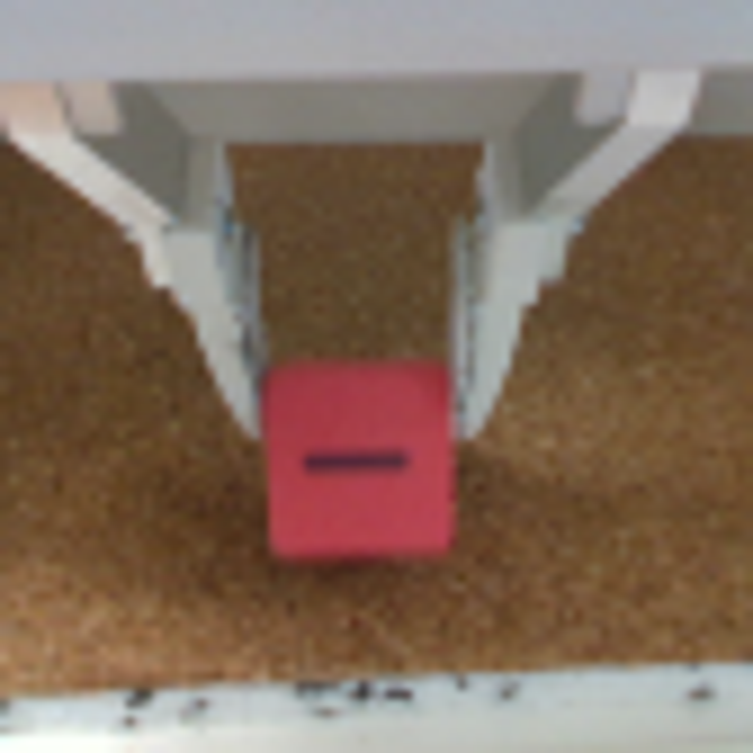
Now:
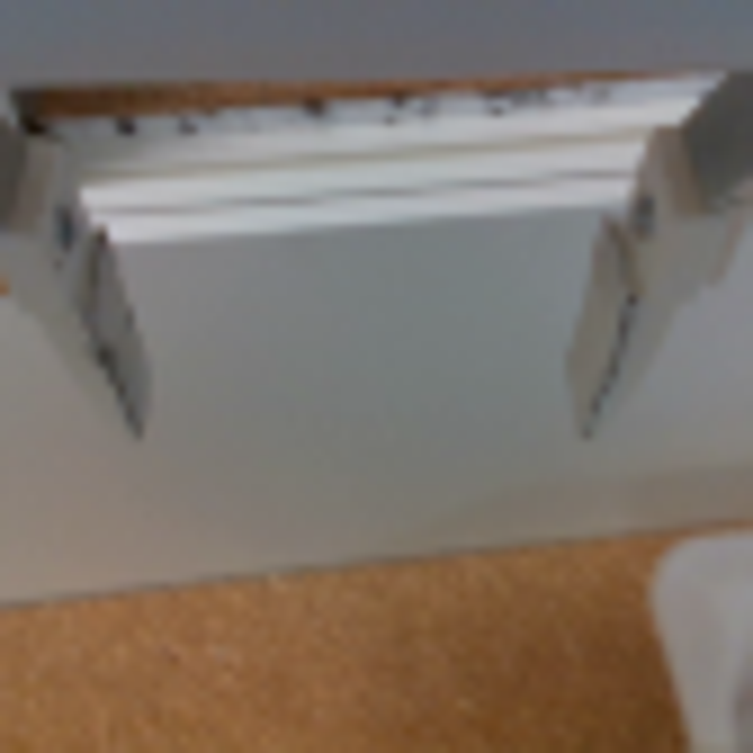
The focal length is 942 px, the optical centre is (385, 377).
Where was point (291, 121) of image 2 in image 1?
out of view
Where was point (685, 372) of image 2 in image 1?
out of view
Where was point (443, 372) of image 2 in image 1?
out of view
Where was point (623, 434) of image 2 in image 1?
out of view
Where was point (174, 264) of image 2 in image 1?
out of view
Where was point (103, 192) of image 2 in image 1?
out of view
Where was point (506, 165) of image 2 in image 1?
out of view
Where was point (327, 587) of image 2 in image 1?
out of view
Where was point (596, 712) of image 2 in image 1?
out of view
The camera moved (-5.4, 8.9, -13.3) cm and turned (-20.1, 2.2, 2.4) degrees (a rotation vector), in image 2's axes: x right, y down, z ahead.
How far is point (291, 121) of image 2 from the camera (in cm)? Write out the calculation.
Same point in image 1: out of view, so can't triangulate
Depth ≈ 31.0 cm
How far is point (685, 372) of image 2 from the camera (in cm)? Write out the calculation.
Same point in image 1: out of view, so can't triangulate
Depth ≈ 40.2 cm
